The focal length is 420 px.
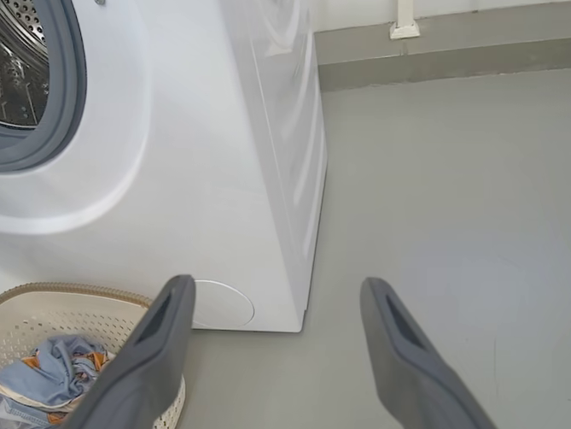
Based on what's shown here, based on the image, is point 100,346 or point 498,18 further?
point 498,18

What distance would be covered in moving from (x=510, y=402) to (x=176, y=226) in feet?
1.39

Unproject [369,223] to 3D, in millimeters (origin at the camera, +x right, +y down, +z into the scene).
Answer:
(147, 16, 748)

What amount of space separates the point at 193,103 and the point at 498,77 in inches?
36.42

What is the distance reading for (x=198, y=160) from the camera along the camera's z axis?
40.6 cm

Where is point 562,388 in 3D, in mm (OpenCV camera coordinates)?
(314, 197, 490)

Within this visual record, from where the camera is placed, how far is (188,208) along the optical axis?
0.45m

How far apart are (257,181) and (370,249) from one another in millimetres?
341

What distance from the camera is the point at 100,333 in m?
0.59

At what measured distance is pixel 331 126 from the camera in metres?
1.00

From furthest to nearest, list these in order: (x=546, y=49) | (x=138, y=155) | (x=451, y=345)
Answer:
(x=546, y=49)
(x=451, y=345)
(x=138, y=155)

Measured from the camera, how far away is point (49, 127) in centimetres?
40.9

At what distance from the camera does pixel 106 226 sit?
480 mm

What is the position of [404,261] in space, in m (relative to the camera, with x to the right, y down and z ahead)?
(0.184, 0.072, 0.672)

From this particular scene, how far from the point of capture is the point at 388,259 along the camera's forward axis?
26.78 inches

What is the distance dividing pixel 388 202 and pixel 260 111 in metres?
0.43

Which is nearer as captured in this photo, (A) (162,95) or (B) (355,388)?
(A) (162,95)

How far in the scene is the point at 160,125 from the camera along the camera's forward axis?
15.13 inches

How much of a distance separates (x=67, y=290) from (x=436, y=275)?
20.49 inches

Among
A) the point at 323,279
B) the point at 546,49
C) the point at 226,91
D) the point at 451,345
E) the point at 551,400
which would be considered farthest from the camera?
the point at 546,49

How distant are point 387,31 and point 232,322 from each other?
93.8 cm

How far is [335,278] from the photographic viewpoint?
0.67m

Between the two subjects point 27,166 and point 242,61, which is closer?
point 242,61
